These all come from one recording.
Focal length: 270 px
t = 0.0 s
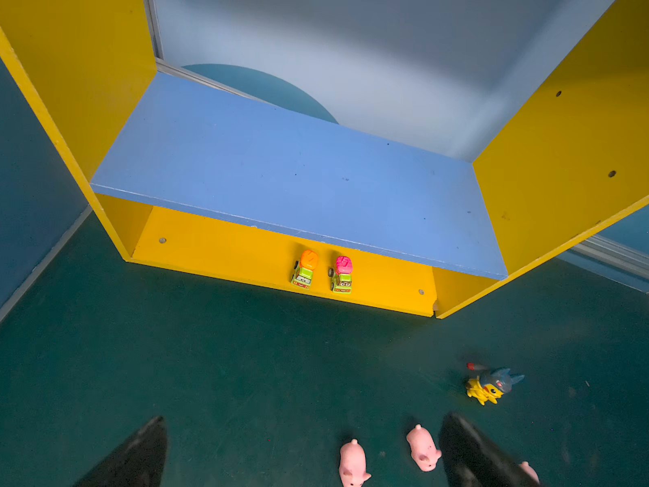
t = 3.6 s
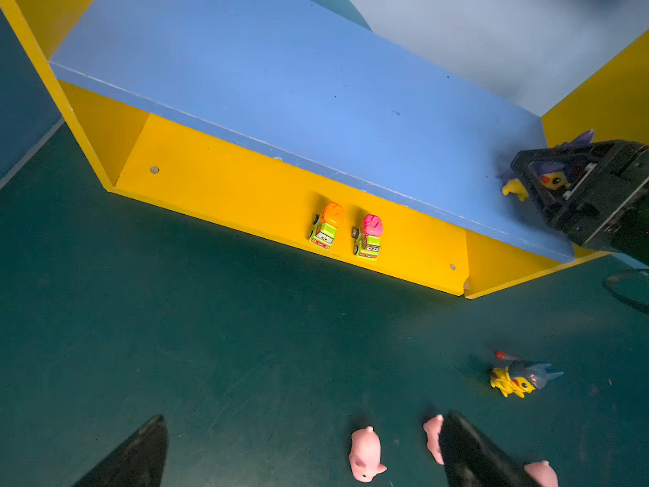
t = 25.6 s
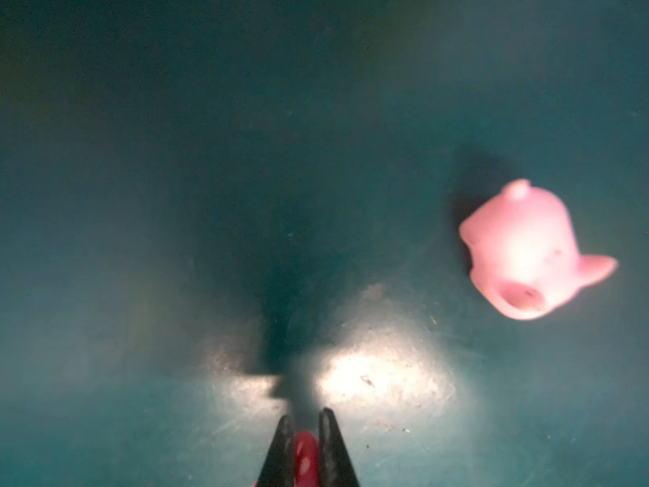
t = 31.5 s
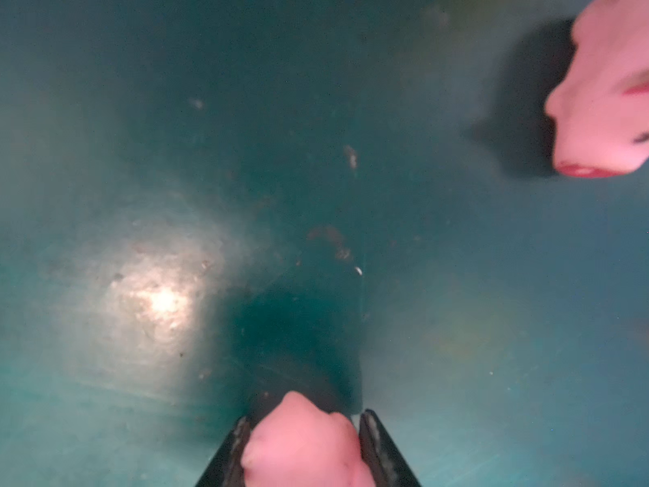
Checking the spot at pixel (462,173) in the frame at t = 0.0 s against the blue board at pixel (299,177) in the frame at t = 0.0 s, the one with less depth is the blue board at pixel (299,177) in the frame at t = 0.0 s.
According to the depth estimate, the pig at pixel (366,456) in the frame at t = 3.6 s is 26.5 centimetres from the camera.
